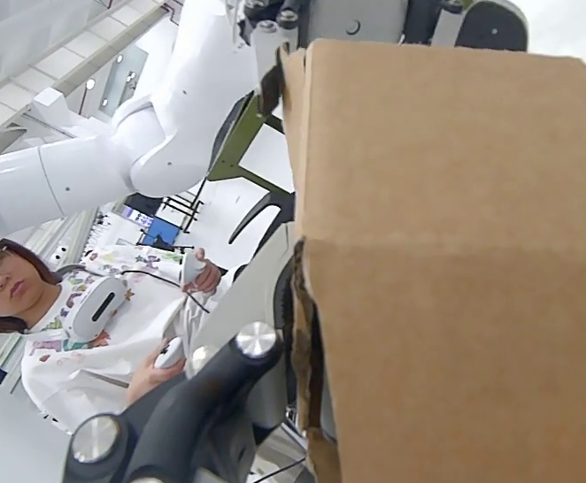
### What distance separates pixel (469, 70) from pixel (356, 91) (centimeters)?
3.4 centimeters

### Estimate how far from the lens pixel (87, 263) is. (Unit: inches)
41.0 inches

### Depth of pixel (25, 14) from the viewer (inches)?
200.7 inches

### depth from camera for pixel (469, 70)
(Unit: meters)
0.108 meters

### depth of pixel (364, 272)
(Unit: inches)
2.6 inches

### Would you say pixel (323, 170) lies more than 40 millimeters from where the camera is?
Yes

